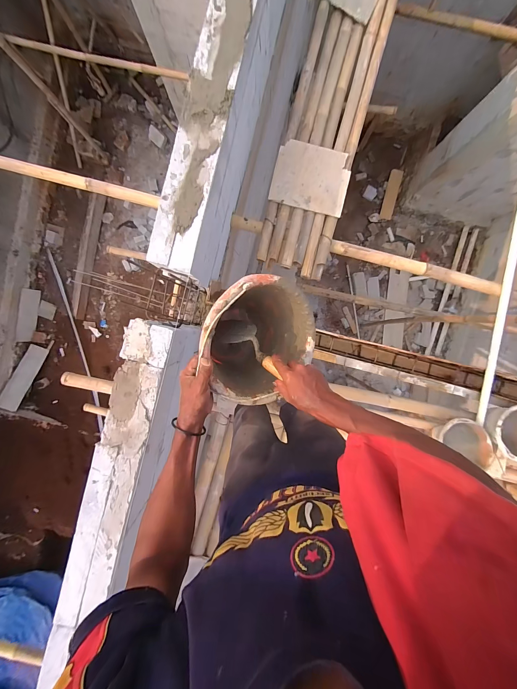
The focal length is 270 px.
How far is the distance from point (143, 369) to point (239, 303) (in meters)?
0.449

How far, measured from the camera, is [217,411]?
4.584 ft

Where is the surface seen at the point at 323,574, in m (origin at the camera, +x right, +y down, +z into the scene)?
(0.053, 0.187, 0.218)

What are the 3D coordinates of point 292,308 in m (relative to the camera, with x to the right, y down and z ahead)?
(0.075, -0.080, 0.598)

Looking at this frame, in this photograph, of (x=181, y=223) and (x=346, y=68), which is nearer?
(x=181, y=223)

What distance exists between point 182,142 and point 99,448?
105.3 cm

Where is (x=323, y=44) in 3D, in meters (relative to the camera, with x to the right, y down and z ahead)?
(0.319, -1.482, 1.328)

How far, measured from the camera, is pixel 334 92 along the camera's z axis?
1.352m

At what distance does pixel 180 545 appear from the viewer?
396 millimetres

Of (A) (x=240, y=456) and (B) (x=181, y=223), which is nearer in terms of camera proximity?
(A) (x=240, y=456)

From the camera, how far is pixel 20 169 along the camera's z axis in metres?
1.320

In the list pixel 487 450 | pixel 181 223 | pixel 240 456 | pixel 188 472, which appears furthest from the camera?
pixel 487 450

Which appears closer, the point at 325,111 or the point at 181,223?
the point at 181,223

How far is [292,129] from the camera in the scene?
4.554ft

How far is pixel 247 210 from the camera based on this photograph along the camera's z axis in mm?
2207

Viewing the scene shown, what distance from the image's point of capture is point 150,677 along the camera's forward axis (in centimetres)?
18.8

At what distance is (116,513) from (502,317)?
1.805 metres

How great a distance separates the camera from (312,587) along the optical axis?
0.688 ft

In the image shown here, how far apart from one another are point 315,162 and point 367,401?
4.041 ft

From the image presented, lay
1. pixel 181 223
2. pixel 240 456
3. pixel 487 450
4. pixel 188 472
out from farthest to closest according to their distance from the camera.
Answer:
1. pixel 487 450
2. pixel 181 223
3. pixel 240 456
4. pixel 188 472

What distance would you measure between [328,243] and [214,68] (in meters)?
0.826

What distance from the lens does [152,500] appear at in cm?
42.2

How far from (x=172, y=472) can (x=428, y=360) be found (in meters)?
1.423
